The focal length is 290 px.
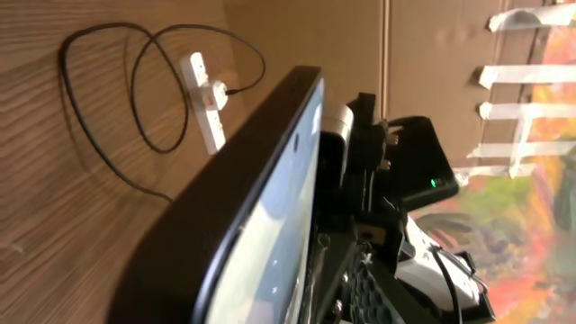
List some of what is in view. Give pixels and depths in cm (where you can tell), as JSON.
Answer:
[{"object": "white power strip", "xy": [206, 99], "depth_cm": 55.2}, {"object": "black cable", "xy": [135, 99]}, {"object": "phone", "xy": [269, 207]}]

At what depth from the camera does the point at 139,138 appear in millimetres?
401

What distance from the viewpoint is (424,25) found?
786mm

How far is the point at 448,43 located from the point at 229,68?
611 mm

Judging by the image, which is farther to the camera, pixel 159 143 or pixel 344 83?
pixel 344 83

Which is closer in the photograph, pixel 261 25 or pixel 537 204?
pixel 261 25

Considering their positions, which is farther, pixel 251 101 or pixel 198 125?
pixel 251 101

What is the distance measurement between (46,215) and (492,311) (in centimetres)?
52.9

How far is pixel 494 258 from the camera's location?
3.822ft

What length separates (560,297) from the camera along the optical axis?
123.9 centimetres

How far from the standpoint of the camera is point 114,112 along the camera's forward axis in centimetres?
35.6

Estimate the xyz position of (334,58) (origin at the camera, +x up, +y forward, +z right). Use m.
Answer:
(0.302, 0.843, 0.131)

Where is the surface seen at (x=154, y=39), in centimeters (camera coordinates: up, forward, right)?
(19.3, 45.5, -21.1)

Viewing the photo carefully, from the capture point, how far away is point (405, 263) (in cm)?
30.6

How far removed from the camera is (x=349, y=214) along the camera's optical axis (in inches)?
6.73

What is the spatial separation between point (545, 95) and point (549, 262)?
0.725 metres

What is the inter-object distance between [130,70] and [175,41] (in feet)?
0.534

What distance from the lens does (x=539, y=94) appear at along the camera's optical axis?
2.789ft
